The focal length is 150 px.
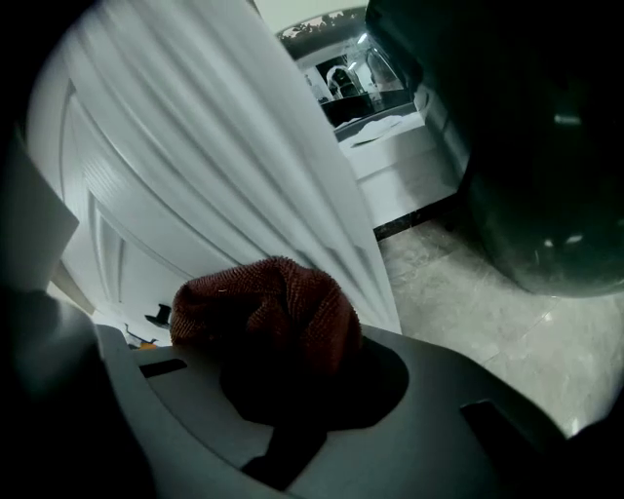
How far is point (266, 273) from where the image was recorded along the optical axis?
72 millimetres

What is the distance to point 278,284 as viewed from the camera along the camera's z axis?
72 mm

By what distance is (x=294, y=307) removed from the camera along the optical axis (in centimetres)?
6.7

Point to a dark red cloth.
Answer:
(277, 310)

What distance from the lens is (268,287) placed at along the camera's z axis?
7.0 cm

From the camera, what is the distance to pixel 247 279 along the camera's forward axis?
0.228 ft

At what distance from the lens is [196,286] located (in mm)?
67

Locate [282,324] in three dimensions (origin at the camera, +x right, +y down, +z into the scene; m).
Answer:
(-0.016, 0.039, 0.067)

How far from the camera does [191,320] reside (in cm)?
5.7

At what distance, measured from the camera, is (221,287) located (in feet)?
0.217

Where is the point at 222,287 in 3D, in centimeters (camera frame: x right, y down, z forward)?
(-4.7, 2.1, 6.7)
